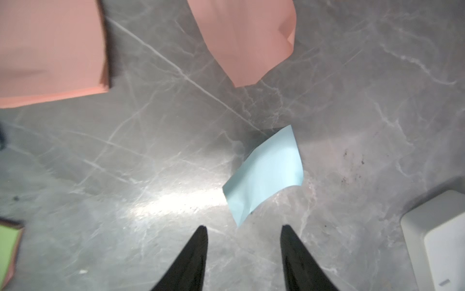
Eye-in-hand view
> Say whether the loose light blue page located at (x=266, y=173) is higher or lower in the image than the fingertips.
In the image, the loose light blue page located at (x=266, y=173) appears higher than the fingertips.
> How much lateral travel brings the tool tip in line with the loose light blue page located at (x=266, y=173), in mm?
22 millimetres to the right, approximately.
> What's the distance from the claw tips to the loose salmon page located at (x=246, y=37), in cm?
That's about 12.1 centimetres.
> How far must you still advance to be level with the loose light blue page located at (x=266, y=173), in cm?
5.1 centimetres forward.
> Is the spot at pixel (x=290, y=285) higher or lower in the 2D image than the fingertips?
In the 2D image, the spot at pixel (x=290, y=285) appears lower than the fingertips.
